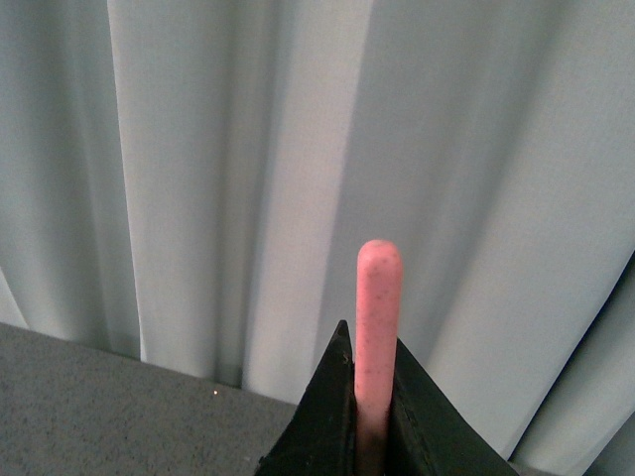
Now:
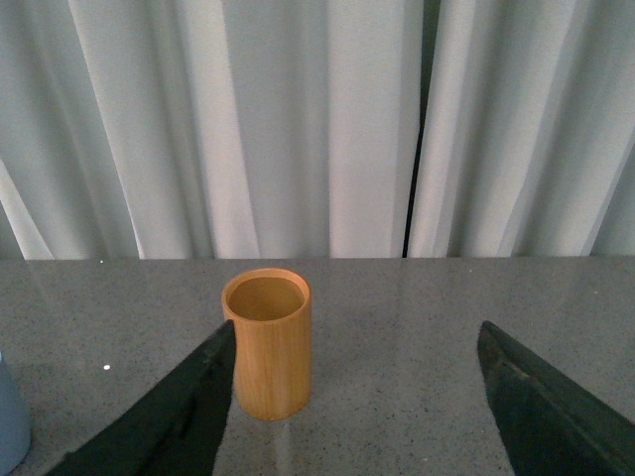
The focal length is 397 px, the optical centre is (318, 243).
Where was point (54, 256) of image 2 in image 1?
[28, 326]
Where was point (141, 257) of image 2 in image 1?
[143, 360]
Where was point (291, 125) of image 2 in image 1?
[410, 249]
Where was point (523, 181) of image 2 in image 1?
out of view
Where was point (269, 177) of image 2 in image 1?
[354, 315]
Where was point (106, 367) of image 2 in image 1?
out of view
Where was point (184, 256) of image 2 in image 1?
[201, 373]
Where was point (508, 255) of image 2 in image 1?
out of view
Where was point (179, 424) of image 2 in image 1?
on the gripper
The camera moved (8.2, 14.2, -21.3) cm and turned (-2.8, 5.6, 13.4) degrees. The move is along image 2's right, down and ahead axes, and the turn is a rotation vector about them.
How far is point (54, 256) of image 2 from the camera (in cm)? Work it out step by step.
Match in image 1: (28, 326)
Lens distortion: small
With the camera's turn undone = (28, 326) rotated by (2.8, -5.6, -13.4) degrees = (-4, 385)
Disparity in y = 385 - 256 = 129 px
Pixels from centre = 385 - 243 = 142 px
Depth = (focal length * move down - pixels from centre * move ahead) / disparity = (397 * 14.2 - 142 * (-21.3)) / 129 = (5637.4 - (-3024.6)) / 129 = 8662 / 129 = 67.1 cm
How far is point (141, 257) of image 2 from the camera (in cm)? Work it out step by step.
Match in image 1: (143, 360)
Lens distortion: small
With the camera's turn undone = (143, 360) rotated by (2.8, -5.6, -13.4) degrees = (129, 387)
Disparity in y = 387 - 257 = 130 px
Pixels from centre = 387 - 243 = 144 px
Depth = (focal length * move down - pixels from centre * move ahead) / disparity = (397 * 14.2 - 144 * (-21.3)) / 130 = (5637.4 - (-3067.2)) / 130 = 8704.6 / 130 = 67.0 cm
